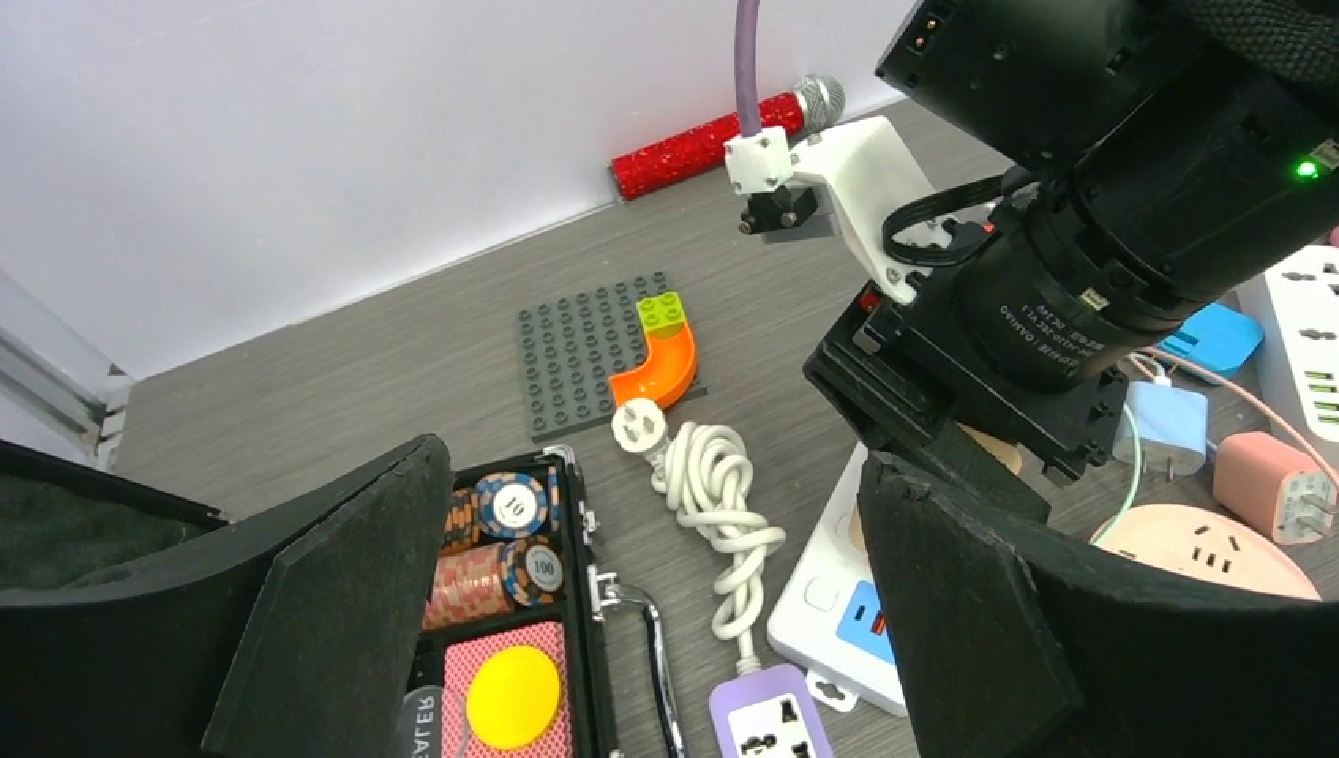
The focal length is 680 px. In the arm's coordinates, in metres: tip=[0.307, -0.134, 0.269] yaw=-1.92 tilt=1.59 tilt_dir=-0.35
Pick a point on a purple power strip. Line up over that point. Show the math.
Purple power strip: pixel (774, 682)
Spot straight below the gripper: (740, 734)
Offset right in the image: about 0.018 m
Offset up in the image: about 0.023 m
Image right, in the arm's axes = (cos(yaw), sin(yaw)) = (cos(-1.92), sin(-1.92)) = (-0.342, -0.940)
Image up, in the arm's axes = (-sin(yaw), cos(yaw)) = (0.940, -0.342)
Move = offset right * image right + offset up * image up = 0.018 * (-0.342, -0.940) + 0.023 * (0.940, -0.342) = (0.015, -0.025) m
Target = tip + move = (0.307, -0.134) + (0.015, -0.025) = (0.322, -0.159) m
Length of the move = sqrt(0.015^2 + (-0.025)^2) = 0.029 m
Lined up before the move (within 0.02 m)? 0.029 >= 0.02, so no
